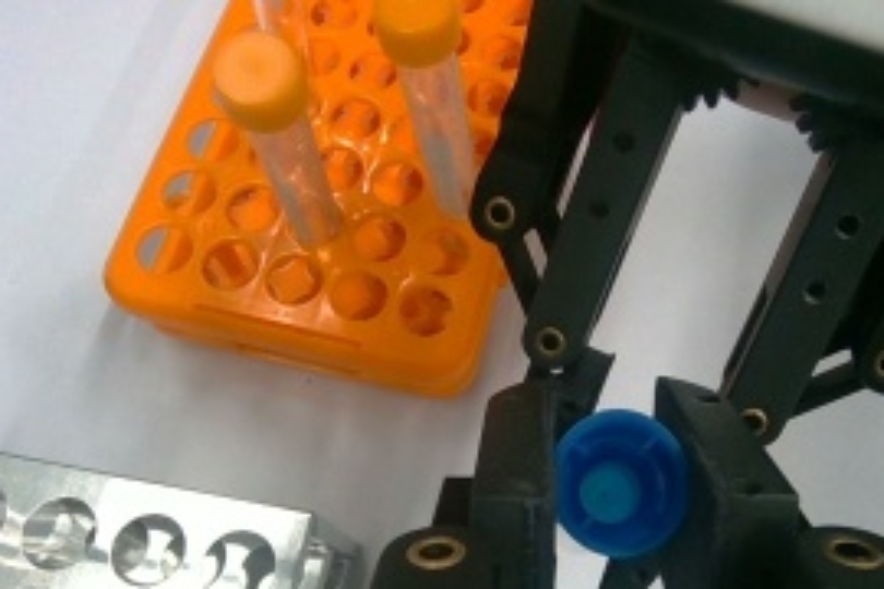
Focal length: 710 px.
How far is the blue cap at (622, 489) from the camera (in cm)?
8.7
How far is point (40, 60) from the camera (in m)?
0.309
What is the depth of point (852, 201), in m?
0.097
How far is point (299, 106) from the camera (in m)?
0.168
